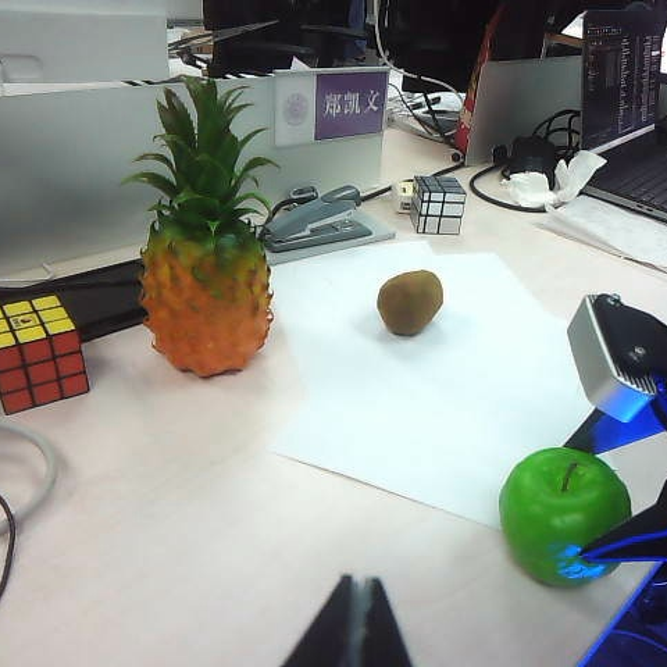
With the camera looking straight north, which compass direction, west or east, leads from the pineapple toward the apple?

East

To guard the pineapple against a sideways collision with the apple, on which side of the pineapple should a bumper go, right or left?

Right

